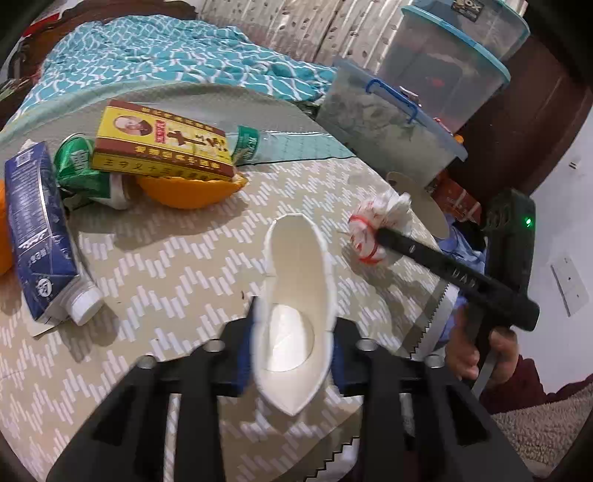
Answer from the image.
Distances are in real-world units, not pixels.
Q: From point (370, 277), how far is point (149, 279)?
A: approx. 217 mm
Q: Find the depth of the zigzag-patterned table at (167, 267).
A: approx. 159 mm
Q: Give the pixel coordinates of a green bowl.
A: I can't tell, because I don't see any green bowl.
